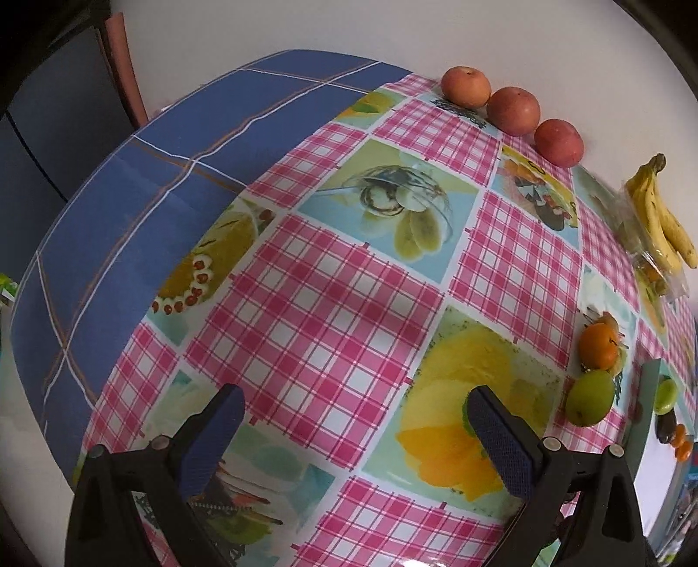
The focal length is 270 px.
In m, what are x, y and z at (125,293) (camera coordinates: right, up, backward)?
(-0.175, 0.010, -0.150)

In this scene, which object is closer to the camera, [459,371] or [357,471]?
[357,471]

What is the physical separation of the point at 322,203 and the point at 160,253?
5.18 inches

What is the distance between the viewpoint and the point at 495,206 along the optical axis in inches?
7.96

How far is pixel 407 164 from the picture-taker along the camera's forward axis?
0.210 meters

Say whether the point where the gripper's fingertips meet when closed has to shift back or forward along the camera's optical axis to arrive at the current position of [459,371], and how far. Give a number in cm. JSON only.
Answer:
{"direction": "forward", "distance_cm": 2.1}

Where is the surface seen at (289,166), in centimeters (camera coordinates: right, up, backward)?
(-5.5, 11.9, -20.0)

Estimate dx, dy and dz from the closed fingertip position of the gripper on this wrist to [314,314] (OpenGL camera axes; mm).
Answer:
(-23, 30, -27)

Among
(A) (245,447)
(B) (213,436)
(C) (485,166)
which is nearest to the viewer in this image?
(B) (213,436)

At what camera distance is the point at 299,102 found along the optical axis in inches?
9.67

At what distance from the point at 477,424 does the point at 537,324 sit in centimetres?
11.9

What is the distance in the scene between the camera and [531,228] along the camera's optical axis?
7.82 inches

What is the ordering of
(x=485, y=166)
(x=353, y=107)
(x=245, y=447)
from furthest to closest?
(x=353, y=107) > (x=485, y=166) > (x=245, y=447)

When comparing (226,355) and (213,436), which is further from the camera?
(226,355)

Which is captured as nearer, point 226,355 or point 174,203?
point 226,355

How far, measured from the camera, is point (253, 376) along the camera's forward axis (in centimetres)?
14.1

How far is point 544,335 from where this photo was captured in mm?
165

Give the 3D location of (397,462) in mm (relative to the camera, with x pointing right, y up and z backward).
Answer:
(25, -87, -131)

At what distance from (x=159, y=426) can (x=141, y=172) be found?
0.259 meters

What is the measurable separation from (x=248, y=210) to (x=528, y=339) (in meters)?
0.227

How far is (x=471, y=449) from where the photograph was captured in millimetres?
135

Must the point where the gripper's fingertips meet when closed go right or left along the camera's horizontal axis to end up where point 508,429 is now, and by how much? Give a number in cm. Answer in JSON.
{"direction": "right", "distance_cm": 5.3}

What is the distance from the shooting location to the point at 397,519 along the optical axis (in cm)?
11.7

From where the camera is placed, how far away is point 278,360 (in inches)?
5.74

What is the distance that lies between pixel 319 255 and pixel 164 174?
19.5cm

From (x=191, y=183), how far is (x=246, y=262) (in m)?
0.112

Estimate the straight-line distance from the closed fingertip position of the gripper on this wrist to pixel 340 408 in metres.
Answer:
0.024
